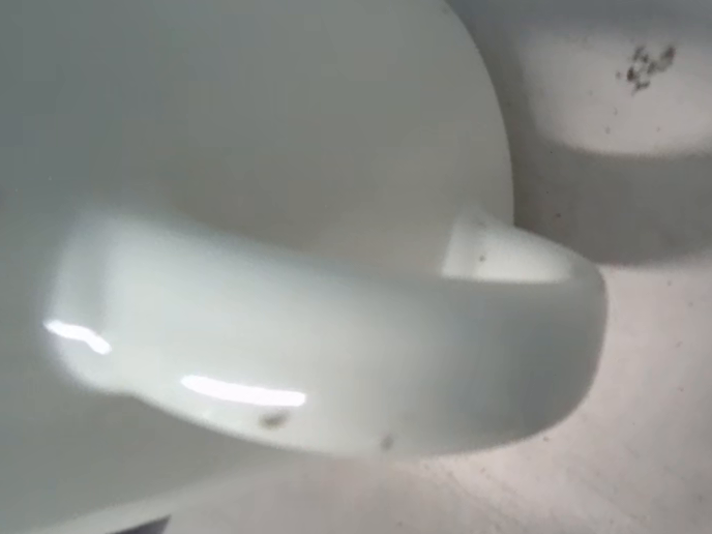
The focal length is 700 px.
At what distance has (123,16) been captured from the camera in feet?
0.258

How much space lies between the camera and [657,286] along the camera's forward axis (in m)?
0.101

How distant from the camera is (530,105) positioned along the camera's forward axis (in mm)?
116

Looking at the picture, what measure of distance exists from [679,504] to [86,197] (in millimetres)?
85

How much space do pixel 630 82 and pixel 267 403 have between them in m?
0.073

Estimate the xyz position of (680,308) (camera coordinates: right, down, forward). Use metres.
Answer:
(0.048, 0.005, 0.098)

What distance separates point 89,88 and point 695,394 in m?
0.081

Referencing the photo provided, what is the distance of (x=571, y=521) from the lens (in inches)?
4.47

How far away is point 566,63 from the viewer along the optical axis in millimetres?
110

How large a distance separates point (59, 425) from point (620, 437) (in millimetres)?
74

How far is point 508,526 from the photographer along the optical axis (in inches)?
4.85

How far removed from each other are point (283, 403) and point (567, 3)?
0.259 feet

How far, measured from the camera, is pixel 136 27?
0.079 m

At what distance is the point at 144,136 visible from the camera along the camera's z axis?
0.077 metres

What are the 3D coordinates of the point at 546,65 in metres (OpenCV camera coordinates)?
(0.031, -0.030, 0.113)

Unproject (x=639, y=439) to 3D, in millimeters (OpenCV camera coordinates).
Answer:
(44, 26, 104)

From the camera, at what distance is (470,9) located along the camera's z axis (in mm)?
123
